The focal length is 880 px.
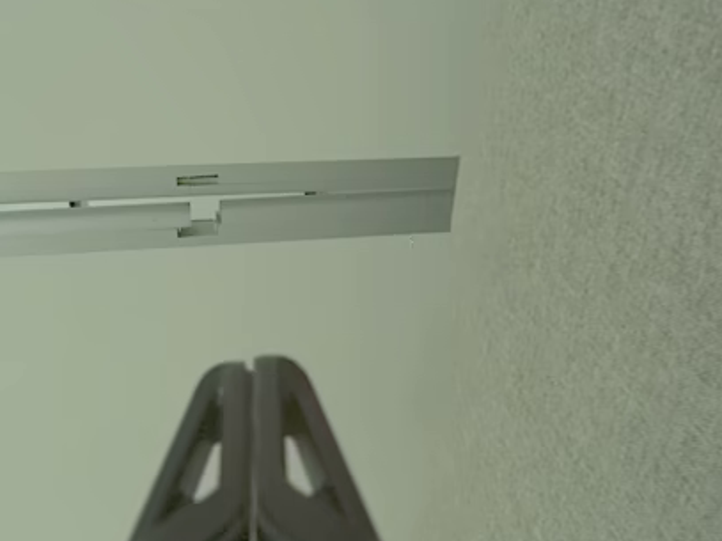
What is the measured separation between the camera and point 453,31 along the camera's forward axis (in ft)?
2.340

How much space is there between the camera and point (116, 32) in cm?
65.8

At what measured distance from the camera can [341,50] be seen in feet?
2.306

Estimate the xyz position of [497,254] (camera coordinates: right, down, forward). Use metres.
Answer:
(0.053, -0.006, 0.359)

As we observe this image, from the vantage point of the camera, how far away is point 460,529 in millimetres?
403

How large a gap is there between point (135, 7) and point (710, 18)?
518 mm

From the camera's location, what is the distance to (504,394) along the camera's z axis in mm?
344

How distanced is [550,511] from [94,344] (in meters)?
0.571

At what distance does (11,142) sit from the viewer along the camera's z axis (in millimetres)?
682

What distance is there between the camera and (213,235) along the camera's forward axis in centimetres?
75.8

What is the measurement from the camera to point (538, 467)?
12.31 inches

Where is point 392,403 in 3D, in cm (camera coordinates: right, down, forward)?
(3.1, 13.3, 89.0)

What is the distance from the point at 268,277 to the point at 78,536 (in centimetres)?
36.4

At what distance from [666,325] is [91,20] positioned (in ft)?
1.765

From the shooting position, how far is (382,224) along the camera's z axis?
2.593 feet

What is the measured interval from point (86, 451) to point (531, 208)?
0.646m

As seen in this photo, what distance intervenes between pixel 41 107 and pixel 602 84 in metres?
0.520

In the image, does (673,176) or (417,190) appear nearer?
(673,176)

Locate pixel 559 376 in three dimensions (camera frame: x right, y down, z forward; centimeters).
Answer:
(6.3, 3.5, 29.8)
